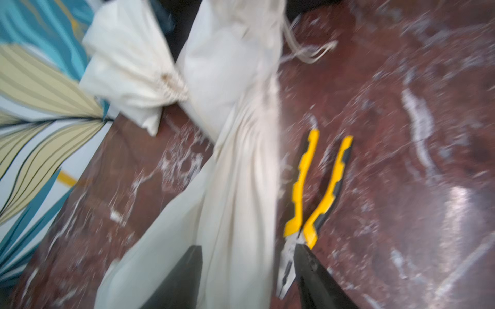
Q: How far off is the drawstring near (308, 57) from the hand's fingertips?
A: Something like 28.5 cm.
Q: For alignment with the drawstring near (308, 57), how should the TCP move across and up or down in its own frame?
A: Go 9.8 cm to the right and 9.3 cm up.
